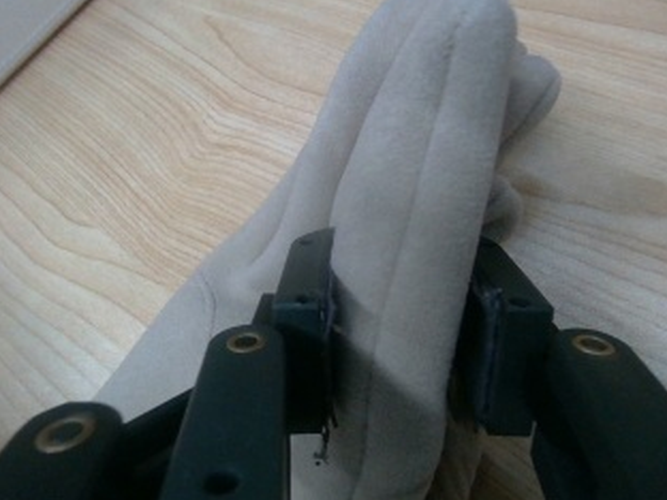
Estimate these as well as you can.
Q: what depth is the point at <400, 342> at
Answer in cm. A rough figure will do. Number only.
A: 8
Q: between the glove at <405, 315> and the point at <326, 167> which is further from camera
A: point at <326, 167>
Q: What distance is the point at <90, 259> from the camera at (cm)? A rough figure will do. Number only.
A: 16
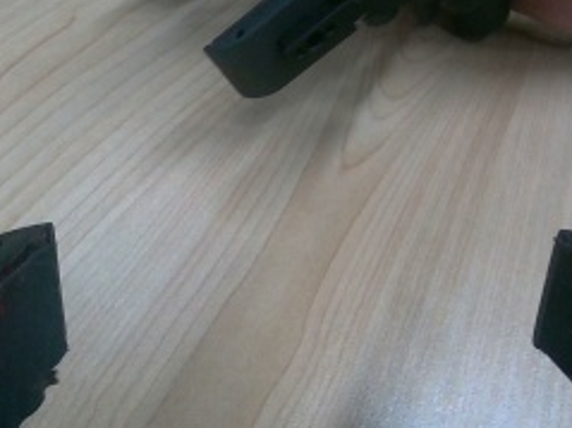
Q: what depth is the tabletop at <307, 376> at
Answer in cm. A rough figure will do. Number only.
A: 13
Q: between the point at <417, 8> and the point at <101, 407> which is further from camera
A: point at <417, 8>
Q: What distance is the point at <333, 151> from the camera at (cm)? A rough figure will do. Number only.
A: 19
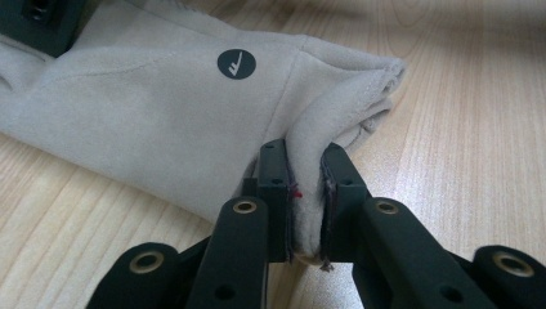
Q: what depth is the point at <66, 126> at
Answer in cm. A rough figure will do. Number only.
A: 11
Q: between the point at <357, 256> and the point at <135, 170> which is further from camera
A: point at <135, 170>
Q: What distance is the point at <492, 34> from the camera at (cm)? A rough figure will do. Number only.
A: 17
